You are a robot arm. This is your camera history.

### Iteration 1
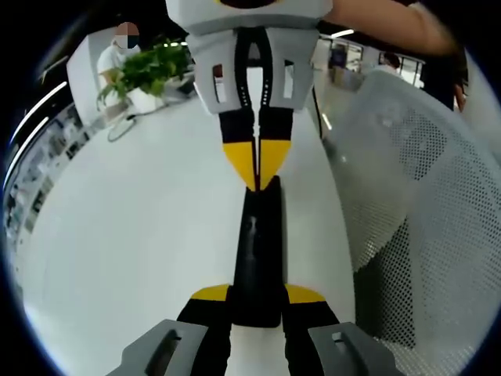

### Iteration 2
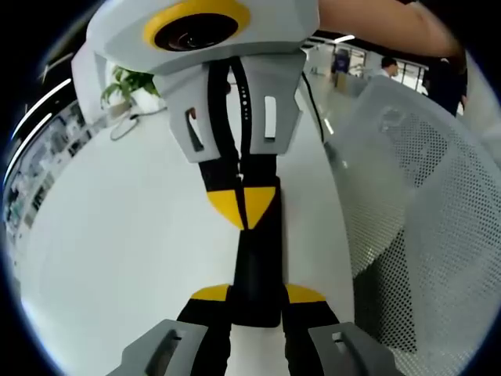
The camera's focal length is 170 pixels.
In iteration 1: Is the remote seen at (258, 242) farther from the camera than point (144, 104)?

no

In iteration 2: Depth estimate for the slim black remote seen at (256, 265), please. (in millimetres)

141 millimeters

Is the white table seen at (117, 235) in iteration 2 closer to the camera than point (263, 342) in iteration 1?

no

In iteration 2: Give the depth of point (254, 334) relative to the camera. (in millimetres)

107 millimeters

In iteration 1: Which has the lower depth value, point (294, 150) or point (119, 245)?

point (119, 245)

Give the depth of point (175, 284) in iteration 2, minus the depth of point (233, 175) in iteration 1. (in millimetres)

-72 millimeters

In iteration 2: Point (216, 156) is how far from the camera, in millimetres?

101 millimeters

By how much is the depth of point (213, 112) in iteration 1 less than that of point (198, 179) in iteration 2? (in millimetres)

116 millimeters

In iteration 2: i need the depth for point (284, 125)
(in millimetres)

91 millimeters

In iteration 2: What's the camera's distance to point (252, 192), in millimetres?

119 millimeters

